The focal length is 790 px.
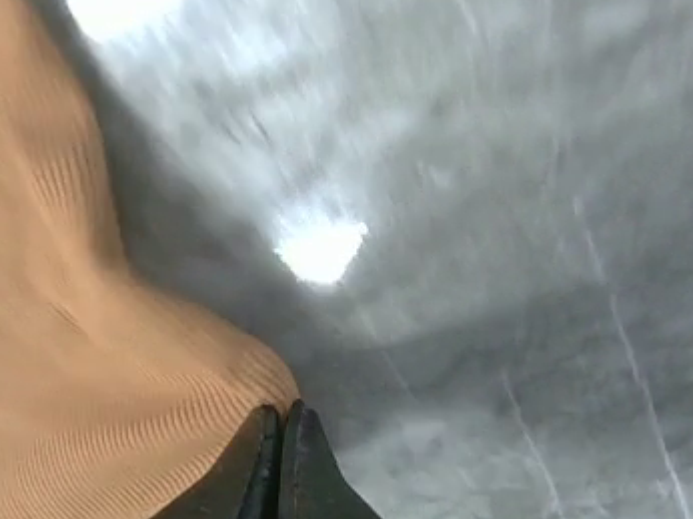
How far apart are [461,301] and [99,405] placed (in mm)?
84

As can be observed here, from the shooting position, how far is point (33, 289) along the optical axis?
0.546 ft

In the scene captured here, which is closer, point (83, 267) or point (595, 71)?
point (595, 71)

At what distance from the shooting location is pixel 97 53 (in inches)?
5.71

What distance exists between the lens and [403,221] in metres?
0.143

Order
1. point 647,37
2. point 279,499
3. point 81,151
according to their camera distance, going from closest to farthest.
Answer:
point 279,499
point 647,37
point 81,151

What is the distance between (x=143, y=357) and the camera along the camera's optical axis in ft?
0.532

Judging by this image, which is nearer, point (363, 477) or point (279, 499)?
point (279, 499)

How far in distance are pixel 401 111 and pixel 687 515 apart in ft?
0.310

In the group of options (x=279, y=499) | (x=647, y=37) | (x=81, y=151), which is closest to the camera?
(x=279, y=499)

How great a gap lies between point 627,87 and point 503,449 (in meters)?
0.071

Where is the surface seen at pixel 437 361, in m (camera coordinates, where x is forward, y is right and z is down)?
(0.151, 0.017, 0.020)

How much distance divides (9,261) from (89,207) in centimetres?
2.8

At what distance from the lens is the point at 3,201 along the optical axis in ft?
0.523

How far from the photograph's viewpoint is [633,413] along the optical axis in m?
0.145

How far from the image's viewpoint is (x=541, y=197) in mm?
135

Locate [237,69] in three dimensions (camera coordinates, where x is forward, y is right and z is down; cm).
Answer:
(14.0, -1.9, -3.3)

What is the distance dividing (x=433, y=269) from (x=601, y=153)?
0.113 ft

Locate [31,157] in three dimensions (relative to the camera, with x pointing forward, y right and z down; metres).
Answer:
(0.150, -0.060, -0.019)

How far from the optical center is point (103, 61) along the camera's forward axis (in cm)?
14.5

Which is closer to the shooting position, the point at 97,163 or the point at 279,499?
the point at 279,499

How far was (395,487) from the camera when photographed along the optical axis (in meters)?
0.164

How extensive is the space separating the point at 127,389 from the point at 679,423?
0.365 ft
